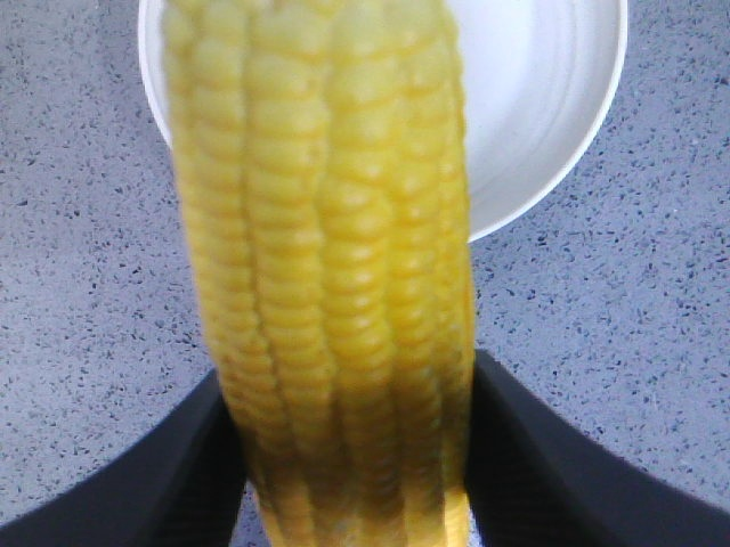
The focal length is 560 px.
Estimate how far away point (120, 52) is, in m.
0.267
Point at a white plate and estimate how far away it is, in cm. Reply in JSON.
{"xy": [543, 59], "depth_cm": 24.0}
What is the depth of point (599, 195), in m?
0.241
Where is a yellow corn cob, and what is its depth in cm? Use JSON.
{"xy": [317, 124], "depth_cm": 7.0}
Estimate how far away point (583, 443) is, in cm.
8.0
